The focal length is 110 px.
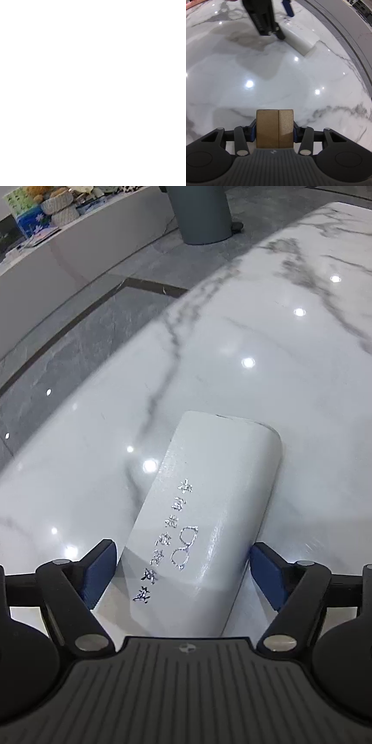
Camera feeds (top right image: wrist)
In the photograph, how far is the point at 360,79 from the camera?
0.261 m

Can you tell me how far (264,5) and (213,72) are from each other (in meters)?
0.155

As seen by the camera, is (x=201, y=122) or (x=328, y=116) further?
(x=328, y=116)

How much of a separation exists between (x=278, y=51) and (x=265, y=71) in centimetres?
5.8

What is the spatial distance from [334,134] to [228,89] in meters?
0.178

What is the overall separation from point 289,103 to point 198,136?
0.185 metres

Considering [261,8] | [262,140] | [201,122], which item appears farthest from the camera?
[201,122]

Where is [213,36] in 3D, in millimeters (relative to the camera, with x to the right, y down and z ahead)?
(-160, -141, 200)

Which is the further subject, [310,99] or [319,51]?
[319,51]

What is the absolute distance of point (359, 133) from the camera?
21.4 centimetres

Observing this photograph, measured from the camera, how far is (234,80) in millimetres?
186

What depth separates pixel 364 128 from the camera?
0.729 ft

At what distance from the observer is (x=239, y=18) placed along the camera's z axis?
0.229 m

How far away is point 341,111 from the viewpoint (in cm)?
21.6

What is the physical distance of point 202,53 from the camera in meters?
0.185

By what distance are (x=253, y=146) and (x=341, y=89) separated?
23.1 centimetres

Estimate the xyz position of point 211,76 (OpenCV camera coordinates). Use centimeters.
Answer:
(-13.1, -3.4, 17.8)

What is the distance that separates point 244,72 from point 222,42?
0.103m

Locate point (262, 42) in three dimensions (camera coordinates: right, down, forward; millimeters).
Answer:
(-37, -112, 219)

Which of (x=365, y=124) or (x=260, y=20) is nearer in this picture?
(x=260, y=20)

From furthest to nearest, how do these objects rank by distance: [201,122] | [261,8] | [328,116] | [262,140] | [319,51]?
[319,51]
[328,116]
[201,122]
[261,8]
[262,140]

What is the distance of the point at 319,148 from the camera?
173 millimetres

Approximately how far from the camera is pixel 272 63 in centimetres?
21.1
